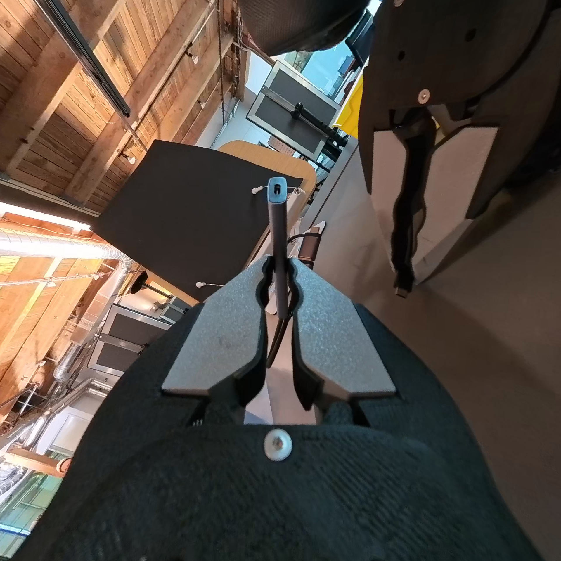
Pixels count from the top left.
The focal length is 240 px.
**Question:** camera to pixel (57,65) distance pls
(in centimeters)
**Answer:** Close to 235 cm.

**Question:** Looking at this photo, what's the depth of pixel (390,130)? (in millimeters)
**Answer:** About 137 mm from the camera.

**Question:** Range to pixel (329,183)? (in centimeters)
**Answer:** Pixel (329,183) sits about 69 cm away.

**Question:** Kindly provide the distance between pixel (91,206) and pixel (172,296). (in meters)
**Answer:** ~2.18 m

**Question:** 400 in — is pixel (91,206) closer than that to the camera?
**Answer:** Yep

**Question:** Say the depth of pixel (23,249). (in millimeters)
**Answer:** That's 2324 mm.

